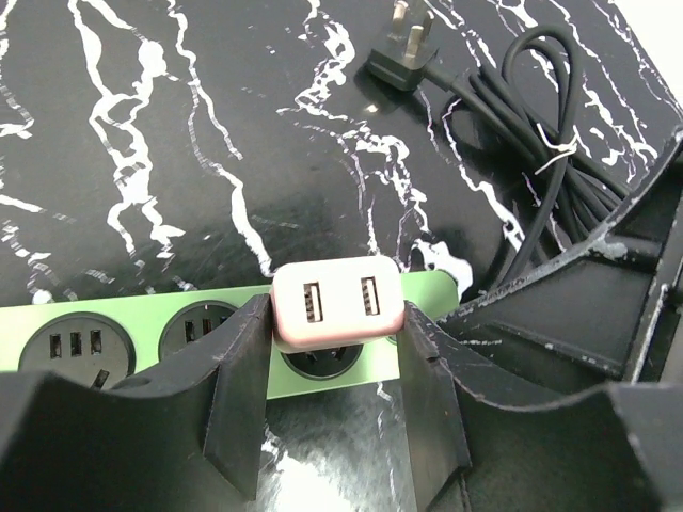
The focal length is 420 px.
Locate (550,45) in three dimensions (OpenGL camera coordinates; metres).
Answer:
(0.134, 0.139, -0.266)

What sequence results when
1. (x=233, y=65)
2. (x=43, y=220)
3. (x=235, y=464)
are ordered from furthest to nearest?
(x=233, y=65) > (x=43, y=220) > (x=235, y=464)

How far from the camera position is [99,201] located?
0.629ft

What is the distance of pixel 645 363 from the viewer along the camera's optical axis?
0.372 feet

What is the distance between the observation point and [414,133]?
0.816ft

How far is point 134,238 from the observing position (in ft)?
0.631

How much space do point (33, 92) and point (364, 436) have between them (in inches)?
8.96

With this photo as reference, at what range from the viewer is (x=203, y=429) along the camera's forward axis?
0.228ft

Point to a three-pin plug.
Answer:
(406, 48)

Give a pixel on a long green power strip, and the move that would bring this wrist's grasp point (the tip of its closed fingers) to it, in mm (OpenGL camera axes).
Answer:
[128,320], offset (-86, -6, -21)

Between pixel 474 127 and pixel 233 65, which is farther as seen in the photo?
pixel 474 127

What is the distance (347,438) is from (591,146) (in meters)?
0.253

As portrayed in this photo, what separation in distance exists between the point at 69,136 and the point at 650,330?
0.241 metres

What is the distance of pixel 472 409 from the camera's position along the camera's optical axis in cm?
6.5

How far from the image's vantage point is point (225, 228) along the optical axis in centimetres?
20.5

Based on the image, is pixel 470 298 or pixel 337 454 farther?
pixel 470 298

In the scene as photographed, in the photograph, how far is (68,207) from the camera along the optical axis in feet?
0.615

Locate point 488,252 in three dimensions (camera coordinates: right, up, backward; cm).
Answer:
(8.5, 0.4, -24.3)

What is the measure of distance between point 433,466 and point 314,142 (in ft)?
0.593
